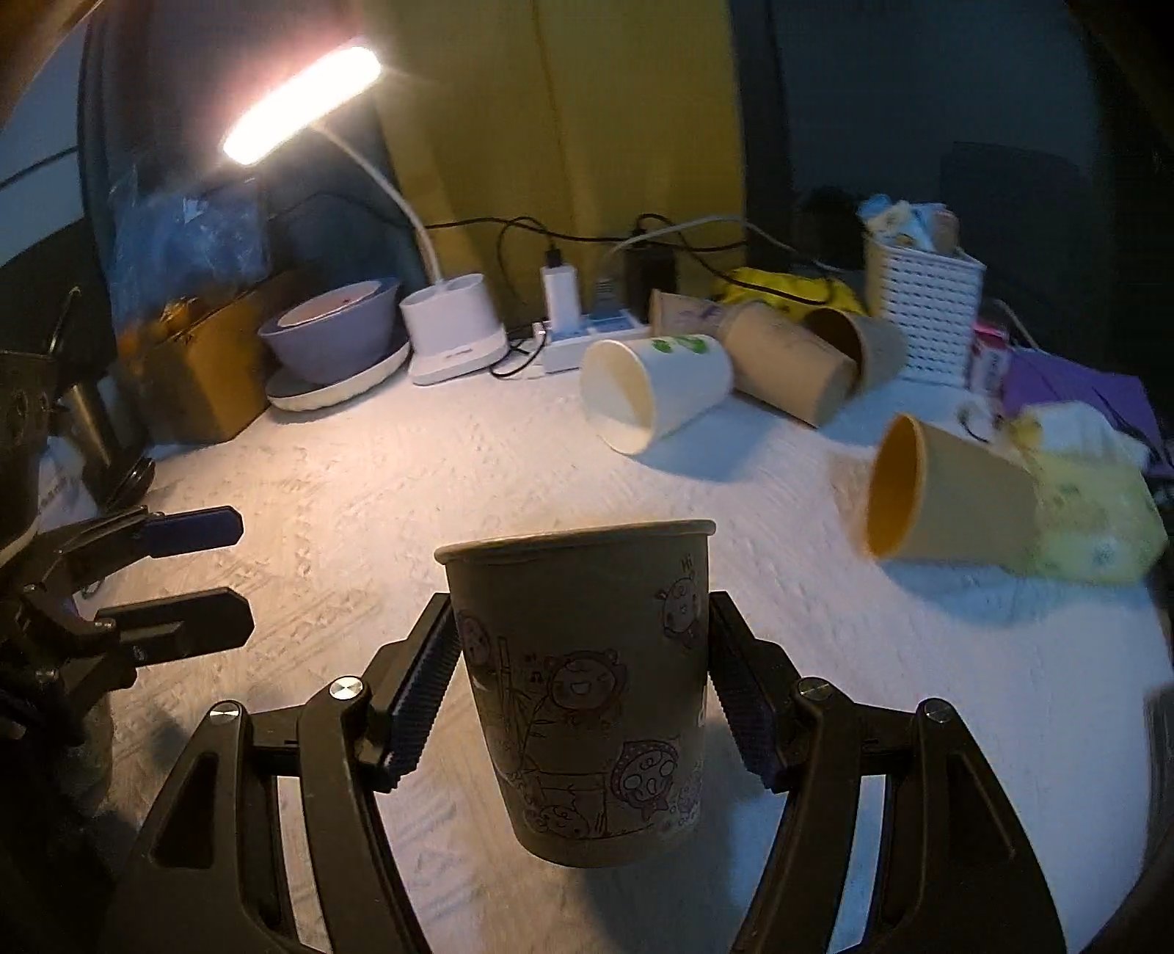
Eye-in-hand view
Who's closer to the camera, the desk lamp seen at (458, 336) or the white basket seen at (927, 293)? the white basket
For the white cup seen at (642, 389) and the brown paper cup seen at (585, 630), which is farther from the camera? the white cup
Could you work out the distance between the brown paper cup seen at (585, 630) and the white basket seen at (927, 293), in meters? 0.38 meters
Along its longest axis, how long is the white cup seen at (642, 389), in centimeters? 10 centimeters
